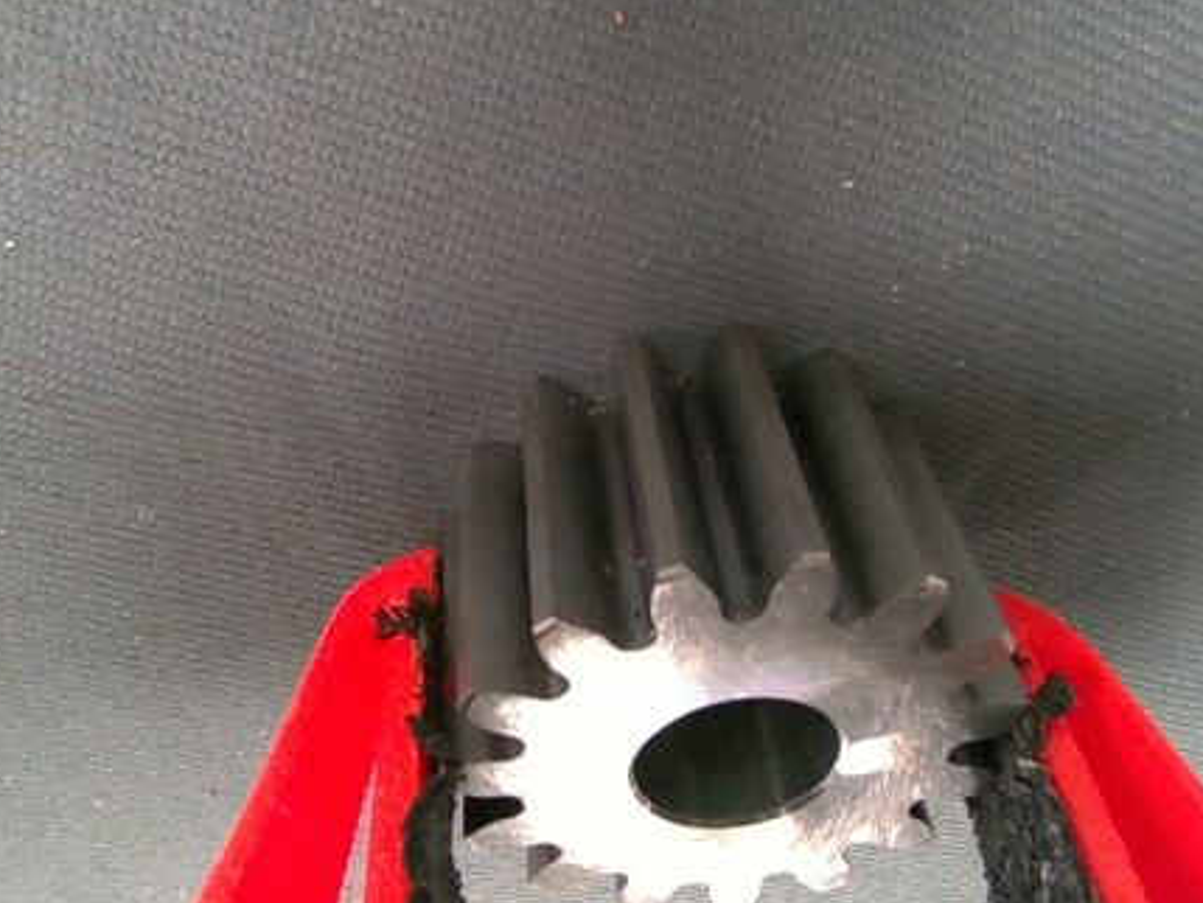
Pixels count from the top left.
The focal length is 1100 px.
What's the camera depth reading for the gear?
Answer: 70 millimeters
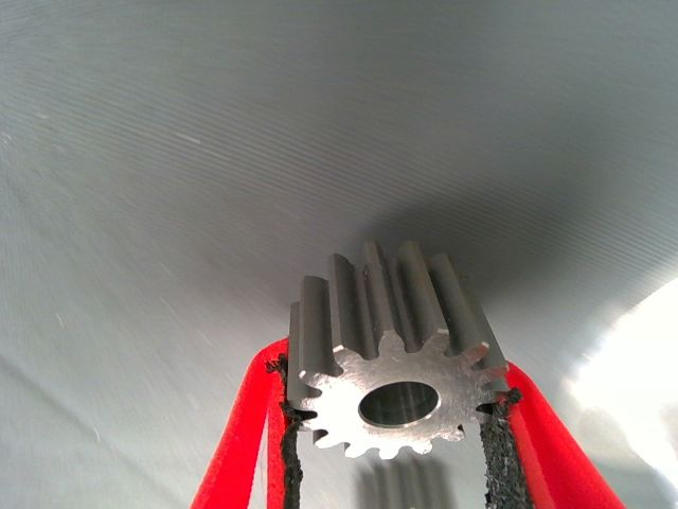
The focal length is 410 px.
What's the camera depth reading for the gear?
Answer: 69 millimeters
